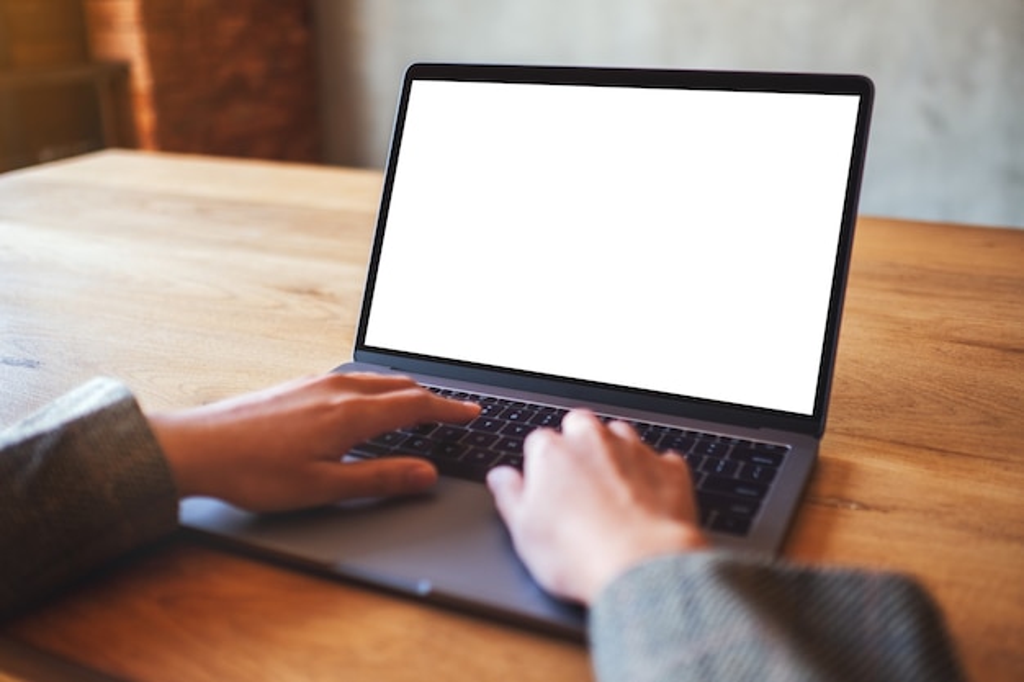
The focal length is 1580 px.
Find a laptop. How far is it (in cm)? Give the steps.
Position in the image: (592, 305)
Opposite edges: (298, 565), (867, 79)
Apparent span = sqrt((867 - 298)^2 + (565 - 79)^2) = 748 px
Real span ≈ 42.0 cm
Distance from the camera = focal length * real span / apparent span = 1580 * 42.0 / 748 = 88.7 cm
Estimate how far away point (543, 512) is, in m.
0.72
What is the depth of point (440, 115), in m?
0.96
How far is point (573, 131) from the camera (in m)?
0.92
